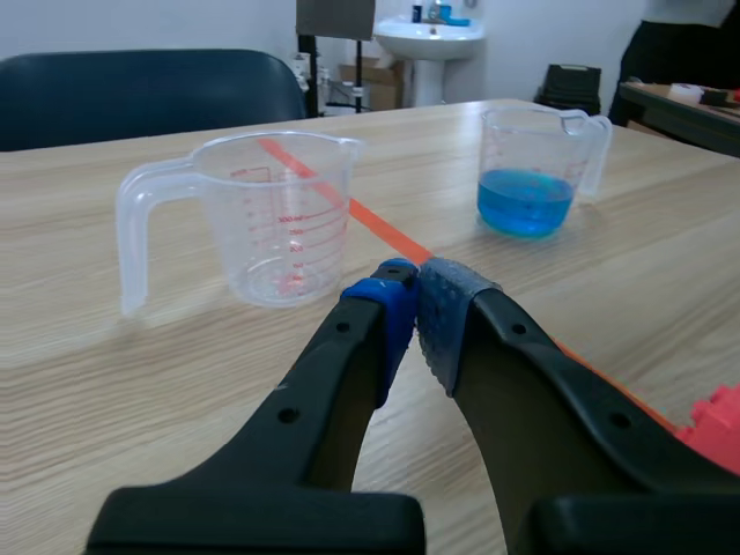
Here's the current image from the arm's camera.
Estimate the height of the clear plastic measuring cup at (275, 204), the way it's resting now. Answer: approx. 88 millimeters
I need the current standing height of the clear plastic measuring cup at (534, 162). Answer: approx. 86 millimeters
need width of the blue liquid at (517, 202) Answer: approx. 72 millimeters
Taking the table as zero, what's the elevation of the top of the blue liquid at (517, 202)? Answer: approx. 50 millimeters
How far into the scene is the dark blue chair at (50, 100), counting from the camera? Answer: approx. 587 millimeters
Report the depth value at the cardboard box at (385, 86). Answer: approx. 2607 millimeters
